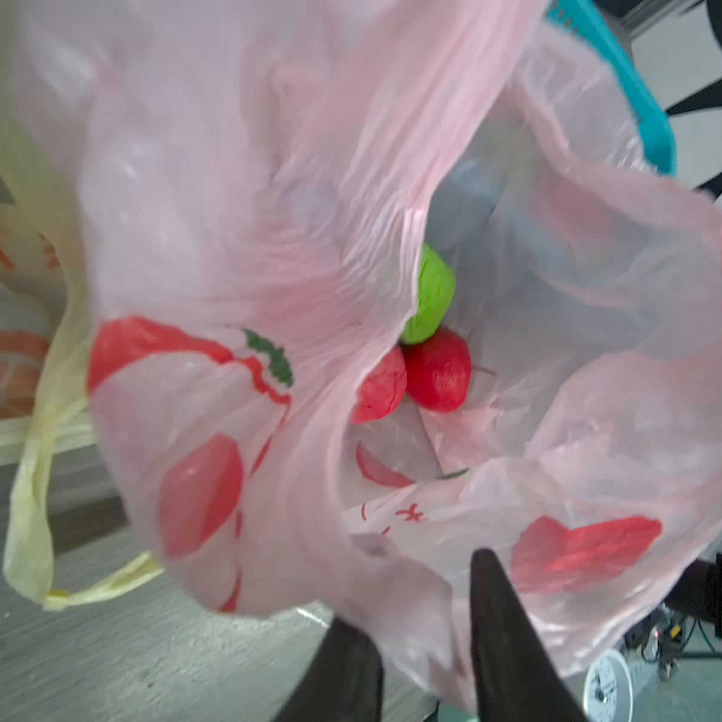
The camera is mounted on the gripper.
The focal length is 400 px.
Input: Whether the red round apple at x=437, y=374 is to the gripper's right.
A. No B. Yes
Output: B
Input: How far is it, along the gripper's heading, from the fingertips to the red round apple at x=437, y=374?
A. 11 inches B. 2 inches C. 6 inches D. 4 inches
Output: C
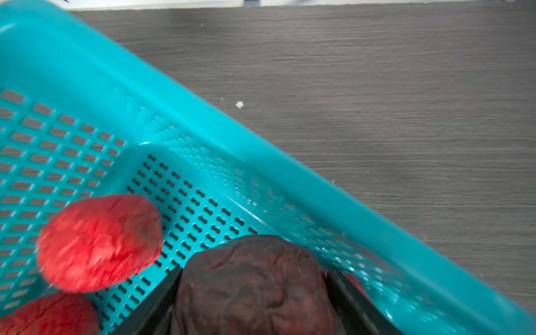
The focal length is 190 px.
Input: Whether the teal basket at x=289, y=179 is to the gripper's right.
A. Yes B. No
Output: A
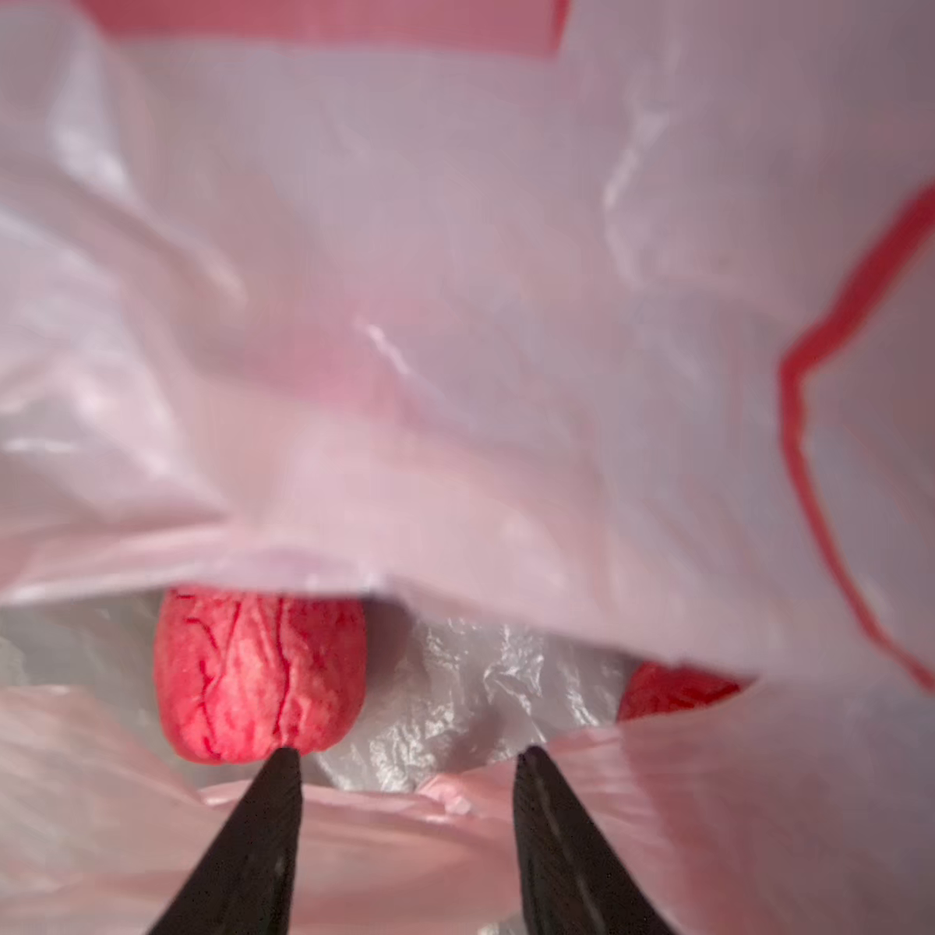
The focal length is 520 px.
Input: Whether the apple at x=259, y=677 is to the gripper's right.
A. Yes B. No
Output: B
